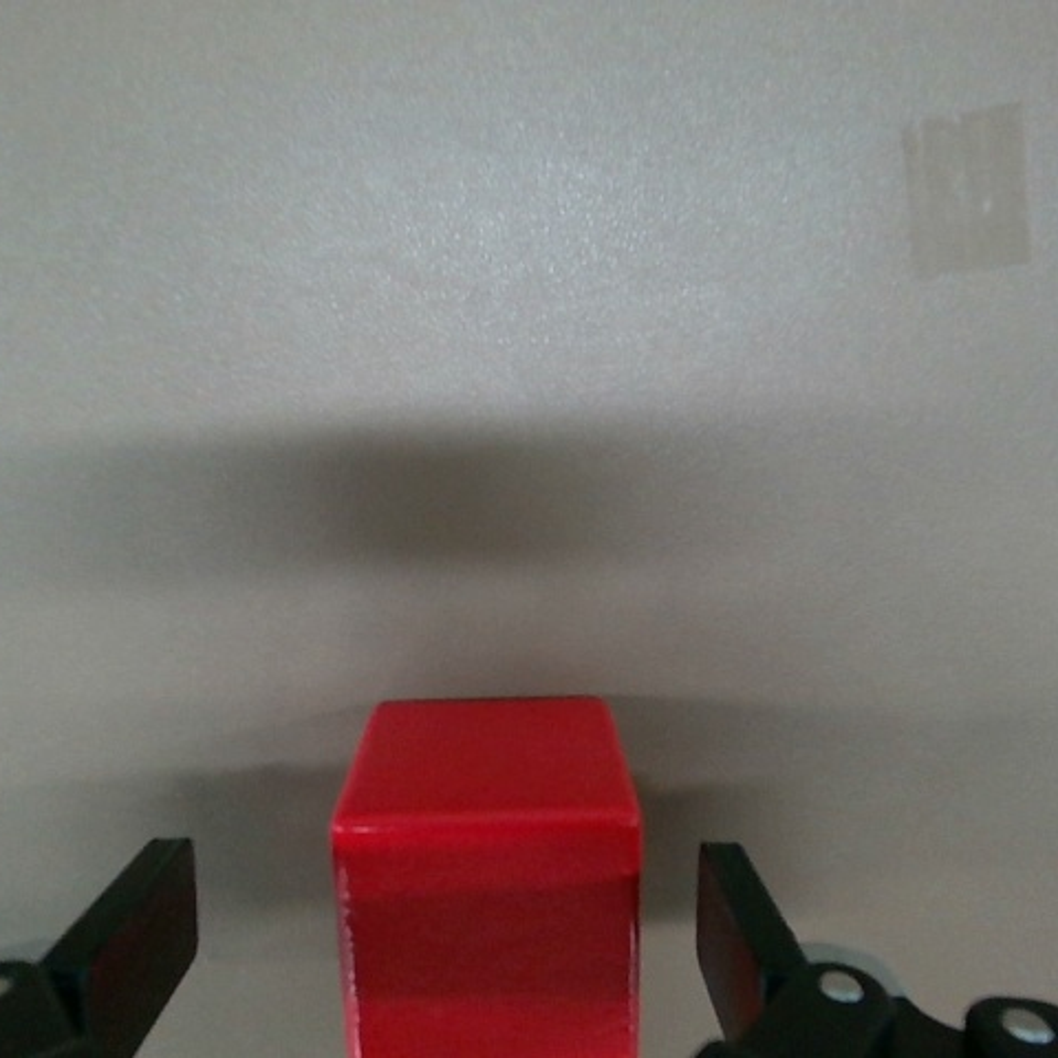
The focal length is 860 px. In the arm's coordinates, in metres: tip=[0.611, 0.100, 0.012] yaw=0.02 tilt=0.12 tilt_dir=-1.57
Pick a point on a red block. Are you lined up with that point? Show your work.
Red block: at (486, 827)
Where the gripper would land: (449, 861)
Gap right in the image ≈ 0.009 m
Gap up in the image ≈ 0.026 m
Image right, in the arm's axes = (cos(yaw), sin(yaw)) = (cos(0.02), sin(0.02)) = (1.000, 0.020)
Image up, in the arm's axes = (-sin(yaw), cos(yaw)) = (-0.020, 1.000)
Move = gap right × image right + gap up × image up = 0.009 × (1.000, 0.020) + 0.026 × (-0.020, 1.000) = (0.008, 0.026) m
Target = tip + move = (0.611, 0.100) + (0.008, 0.026) = (0.619, 0.126) m
Distance to move = √(0.008² + 0.026²) = 0.027 m
Lined up (within 0.02 m)? 0.027 ≥ 0.02, so no
